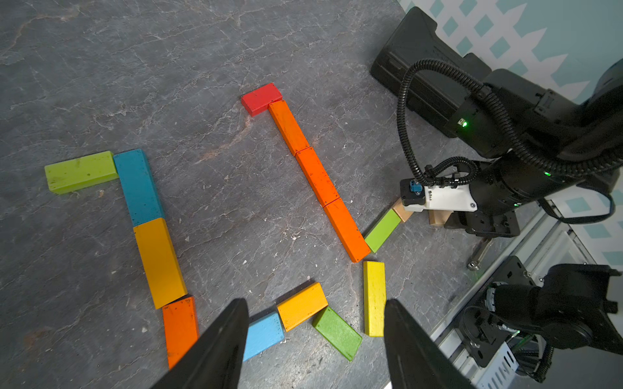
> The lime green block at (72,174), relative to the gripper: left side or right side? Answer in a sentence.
In the photo, the lime green block at (72,174) is found to the left of the gripper.
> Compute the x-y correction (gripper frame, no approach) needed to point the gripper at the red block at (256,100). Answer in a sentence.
The gripper is lined up with the red block at (256,100) once it moves 4 inches left and 2 inches up.
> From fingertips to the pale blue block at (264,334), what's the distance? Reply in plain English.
Straight-line range from the fingertips to the pale blue block at (264,334): 8 inches.
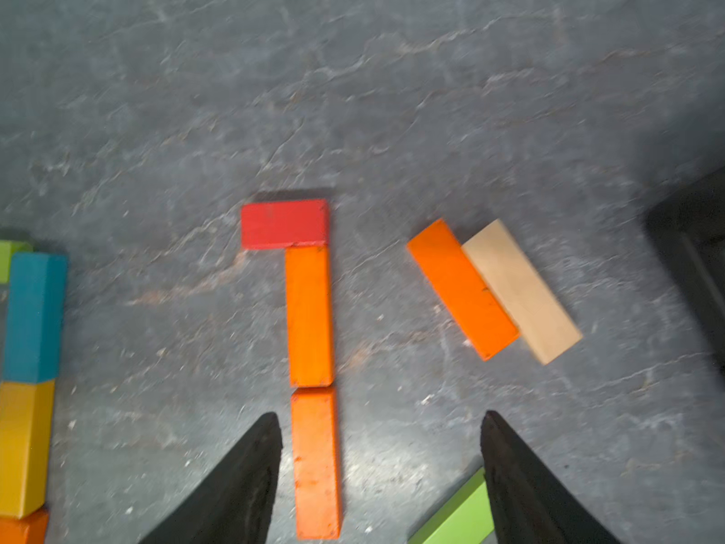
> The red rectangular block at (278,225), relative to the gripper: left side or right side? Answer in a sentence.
In the photo, the red rectangular block at (278,225) is found to the left of the gripper.
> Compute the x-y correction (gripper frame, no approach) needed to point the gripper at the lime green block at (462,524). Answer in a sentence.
The gripper is lined up with the lime green block at (462,524) once it moves 2 inches right and 6 inches down.
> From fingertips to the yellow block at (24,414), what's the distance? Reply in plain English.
Straight-line range from the fingertips to the yellow block at (24,414): 12 inches.
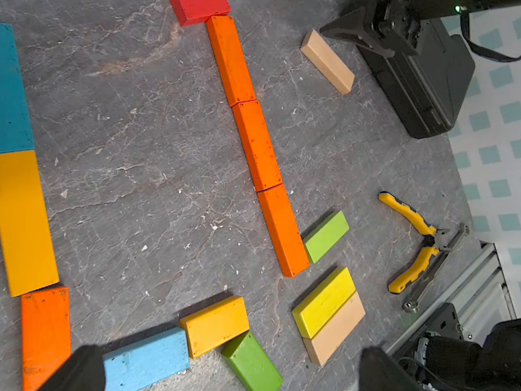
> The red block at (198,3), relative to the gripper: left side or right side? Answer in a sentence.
In the photo, the red block at (198,3) is found to the left of the gripper.
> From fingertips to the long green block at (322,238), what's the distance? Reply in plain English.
Straight-line range from the fingertips to the long green block at (322,238): 13 inches.
